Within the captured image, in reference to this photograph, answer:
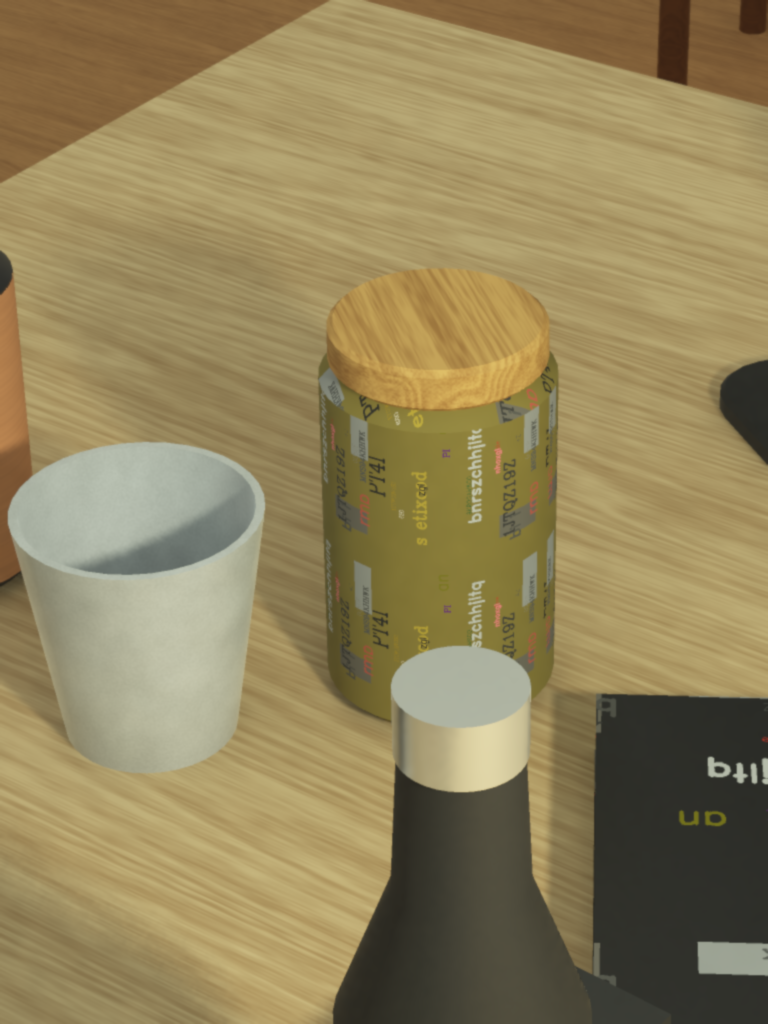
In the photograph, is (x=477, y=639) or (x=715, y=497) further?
(x=715, y=497)

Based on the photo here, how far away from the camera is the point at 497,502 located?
0.957m

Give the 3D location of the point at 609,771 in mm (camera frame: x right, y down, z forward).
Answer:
(72, 83, 948)

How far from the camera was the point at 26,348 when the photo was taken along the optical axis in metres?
1.237

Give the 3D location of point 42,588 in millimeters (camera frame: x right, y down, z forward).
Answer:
(-110, 25, 953)

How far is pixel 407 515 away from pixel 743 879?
0.160 metres

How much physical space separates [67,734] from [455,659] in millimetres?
387

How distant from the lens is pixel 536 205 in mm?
1340

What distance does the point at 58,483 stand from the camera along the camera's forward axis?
3.262 feet

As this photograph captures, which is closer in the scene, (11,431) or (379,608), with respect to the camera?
(379,608)

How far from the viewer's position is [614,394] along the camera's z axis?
3.926ft

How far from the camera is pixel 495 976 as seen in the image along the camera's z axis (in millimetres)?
656

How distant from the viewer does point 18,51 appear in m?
3.053

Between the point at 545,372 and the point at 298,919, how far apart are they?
193mm

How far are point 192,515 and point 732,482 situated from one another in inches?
9.37

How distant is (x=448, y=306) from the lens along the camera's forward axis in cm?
96.6
